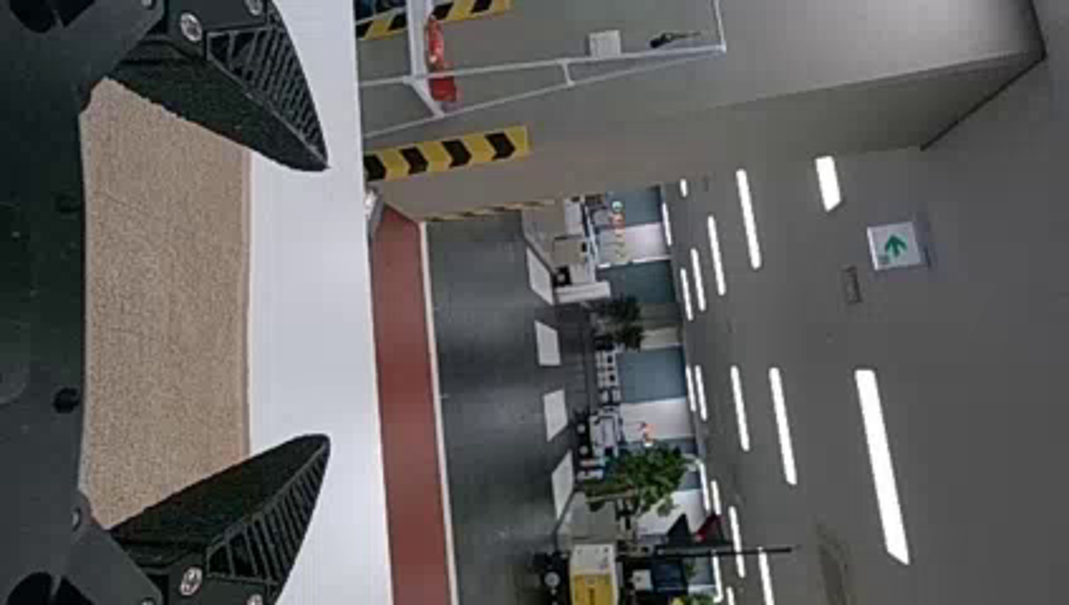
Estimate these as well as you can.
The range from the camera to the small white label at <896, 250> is 282 centimetres.
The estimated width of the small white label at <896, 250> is 25 centimetres.
